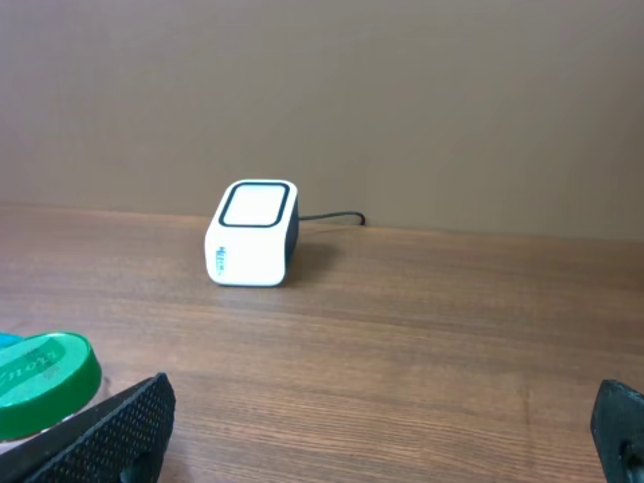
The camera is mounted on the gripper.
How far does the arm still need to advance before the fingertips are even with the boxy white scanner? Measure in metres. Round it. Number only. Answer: 0.36
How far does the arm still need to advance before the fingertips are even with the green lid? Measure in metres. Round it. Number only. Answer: 0.11
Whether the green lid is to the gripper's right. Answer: No
